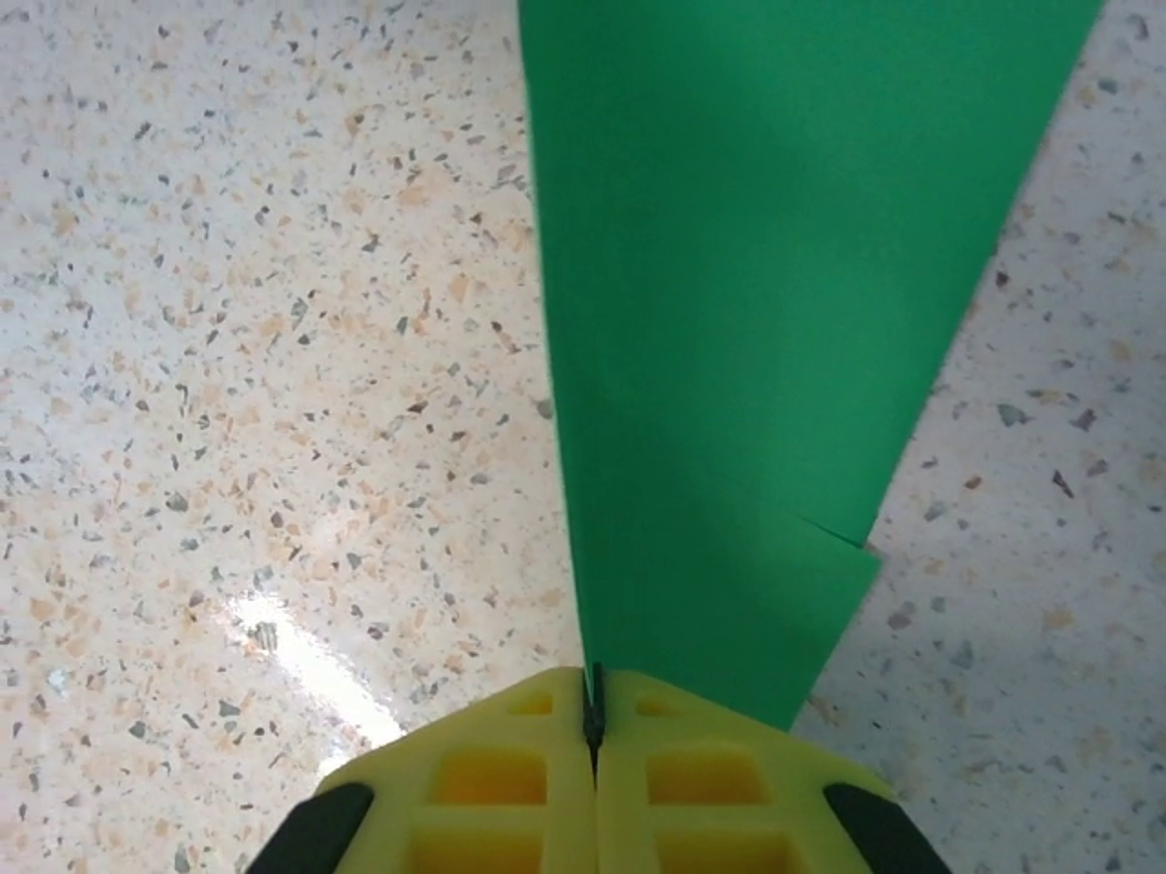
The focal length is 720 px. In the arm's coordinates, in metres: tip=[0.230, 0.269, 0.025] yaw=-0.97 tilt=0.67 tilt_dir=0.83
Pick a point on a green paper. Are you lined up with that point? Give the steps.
Green paper: pixel (775, 181)
Going straight down, the gripper lands at: (616, 689)
Offset right in the image ≈ 0.027 m
Offset up in the image ≈ 0.081 m
Image right, in the arm's axes = (cos(yaw), sin(yaw)) = (cos(-0.97), sin(-0.97)) = (0.565, -0.825)
Image up, in the arm's axes = (-sin(yaw), cos(yaw)) = (0.825, 0.565)
Move = offset right * image right + offset up * image up = 0.027 * (0.565, -0.825) + 0.081 * (0.825, 0.565) = (0.082, 0.023) m
Goal = tip + move = (0.230, 0.269) + (0.082, 0.023) = (0.312, 0.292) m
Length of the move = sqrt(0.082^2 + 0.023^2) = 0.085 m
Lined up (within 0.02 m)? 0.085 >= 0.02, so no
